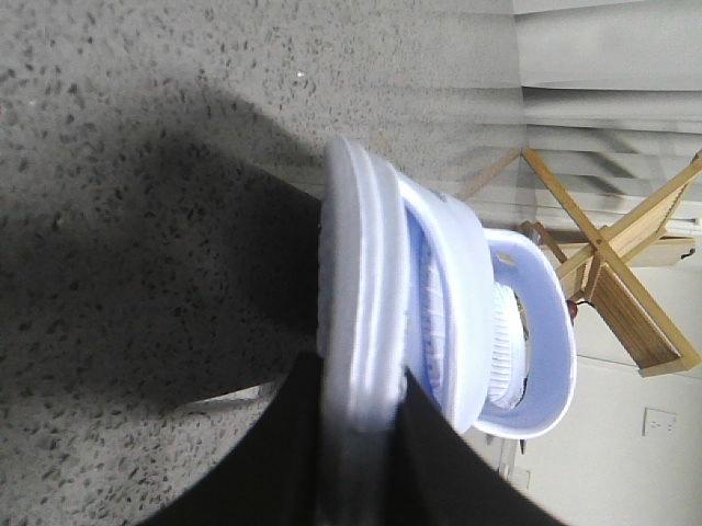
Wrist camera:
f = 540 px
Is the point at <174, 141> in excess of 100 mm from the lens?
Answer: Yes.
the point at <162, 246> vs the point at <308, 356>, which is further away
Answer in a sentence.
Answer: Seen from the camera, of the point at <162, 246> and the point at <308, 356> the further one is the point at <162, 246>.
Judging from the image, how far is the point at <643, 60> from the point at <162, 246>? Roughly is fine. Answer in a sentence.
Answer: The vector from the point at <643, 60> to the point at <162, 246> has a length of 741 mm.
Find out if the point at <559, 24> is farther than 400 mm from the camera
Answer: Yes.
Estimate the true distance between the point at <559, 24> and the point at <308, 340>. Roughly is fine. Answer in a sentence.
Answer: The distance separating the point at <559, 24> and the point at <308, 340> is roughly 593 mm.
Check whether the distance from the camera to the point at <498, 408> is below 400 mm.
Answer: Yes.
Judging by depth only, is the point at <308, 340> nearer to the viewer than the point at <643, 60>?
Answer: Yes.
